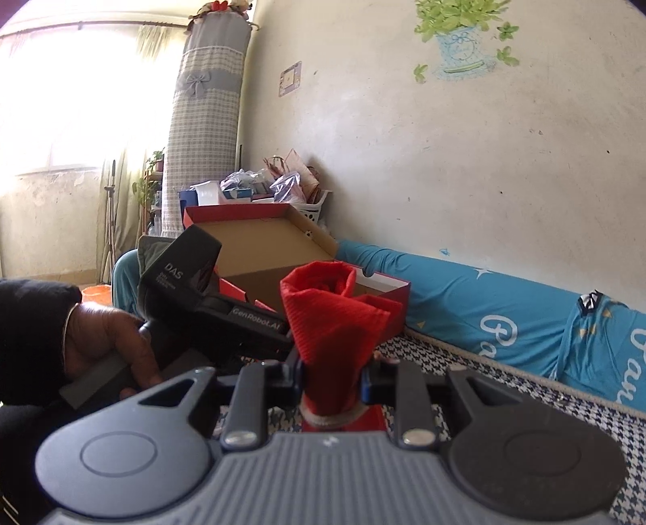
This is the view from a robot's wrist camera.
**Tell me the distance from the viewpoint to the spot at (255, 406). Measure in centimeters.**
6.9 cm

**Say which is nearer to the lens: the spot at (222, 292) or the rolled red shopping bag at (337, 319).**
The rolled red shopping bag at (337, 319)

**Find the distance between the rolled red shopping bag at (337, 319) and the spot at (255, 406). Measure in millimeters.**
39 mm

